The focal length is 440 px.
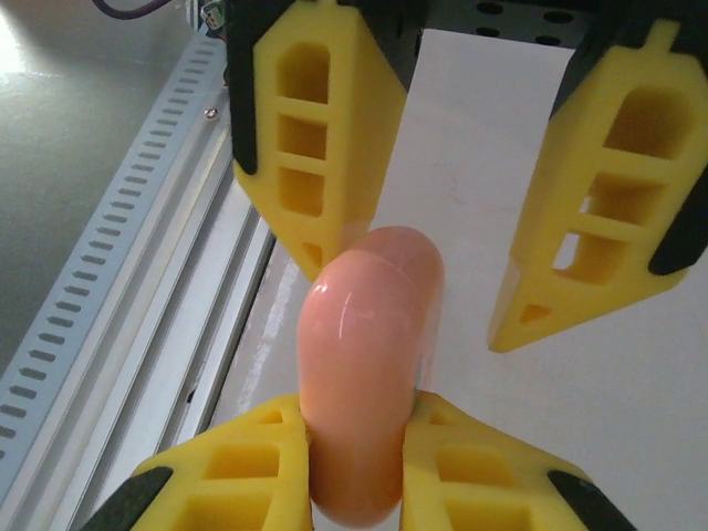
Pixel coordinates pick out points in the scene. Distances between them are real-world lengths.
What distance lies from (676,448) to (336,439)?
8.93 inches

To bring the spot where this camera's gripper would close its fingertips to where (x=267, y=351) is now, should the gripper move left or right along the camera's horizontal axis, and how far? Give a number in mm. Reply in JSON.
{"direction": "left", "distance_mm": 50}

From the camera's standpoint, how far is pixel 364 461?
0.244ft

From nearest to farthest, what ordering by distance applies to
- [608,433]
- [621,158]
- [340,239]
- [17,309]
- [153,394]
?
[621,158] < [340,239] < [608,433] < [153,394] < [17,309]

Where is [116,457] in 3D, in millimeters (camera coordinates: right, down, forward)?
(-127, 104, 233)

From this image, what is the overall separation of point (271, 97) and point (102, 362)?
0.23 metres

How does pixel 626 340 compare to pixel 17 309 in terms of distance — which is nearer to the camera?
pixel 626 340

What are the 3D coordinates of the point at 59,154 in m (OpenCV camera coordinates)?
(-0.222, -0.084, 0.327)

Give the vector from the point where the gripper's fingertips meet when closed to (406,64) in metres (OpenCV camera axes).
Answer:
(0.013, -0.085, 0.017)

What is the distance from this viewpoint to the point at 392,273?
0.239 feet

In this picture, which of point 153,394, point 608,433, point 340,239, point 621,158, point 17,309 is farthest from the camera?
point 17,309

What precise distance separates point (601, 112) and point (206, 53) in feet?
1.20

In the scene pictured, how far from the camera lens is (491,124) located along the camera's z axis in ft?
1.01

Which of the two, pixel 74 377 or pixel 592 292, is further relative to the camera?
pixel 74 377

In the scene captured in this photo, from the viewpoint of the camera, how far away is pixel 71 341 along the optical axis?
0.26m

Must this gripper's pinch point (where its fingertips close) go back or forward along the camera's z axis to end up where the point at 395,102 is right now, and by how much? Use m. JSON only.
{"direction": "forward", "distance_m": 0.017}

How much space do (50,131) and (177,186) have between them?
0.420ft

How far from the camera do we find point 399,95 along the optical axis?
113 millimetres

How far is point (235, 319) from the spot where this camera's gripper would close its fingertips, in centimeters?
18.2

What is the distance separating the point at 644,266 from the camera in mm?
75

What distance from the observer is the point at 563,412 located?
0.743 feet

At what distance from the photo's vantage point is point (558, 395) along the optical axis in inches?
9.06

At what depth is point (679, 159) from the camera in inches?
2.64

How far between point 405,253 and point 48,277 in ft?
0.96

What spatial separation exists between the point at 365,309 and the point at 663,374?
0.24 meters

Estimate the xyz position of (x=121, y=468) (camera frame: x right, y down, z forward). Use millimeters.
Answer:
(-123, 109, 230)

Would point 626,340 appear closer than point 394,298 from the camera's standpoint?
No
